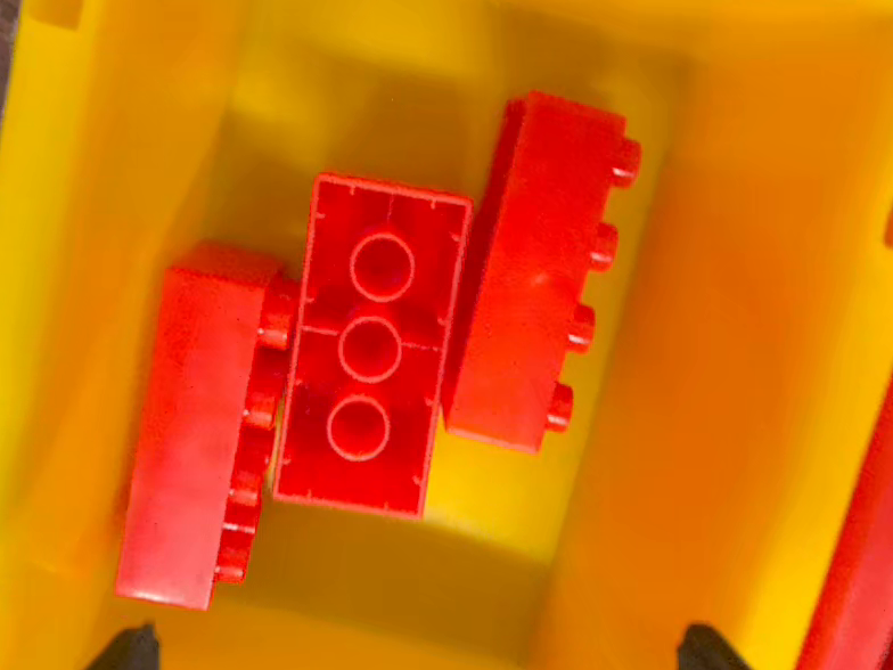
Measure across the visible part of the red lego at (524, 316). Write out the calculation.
Physical span ≈ 6.2 cm
Endpoints: (491, 442), (581, 105)
Span in pixels = √((581 - 491)² + (442 - 105)²) = 349 px
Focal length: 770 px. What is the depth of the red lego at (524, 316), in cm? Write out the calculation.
Distance from the camera = focal length × physical span / span in pixels = 770 × 6.2 / 349 = 13.7 cm
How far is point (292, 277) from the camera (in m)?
0.176
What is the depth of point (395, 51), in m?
0.170
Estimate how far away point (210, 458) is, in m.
0.148
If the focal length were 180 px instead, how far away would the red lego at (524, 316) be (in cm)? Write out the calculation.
Distance from the camera = focal length × physical span / span in pixels = 180 × 6.2 / 349 = 3.2 cm
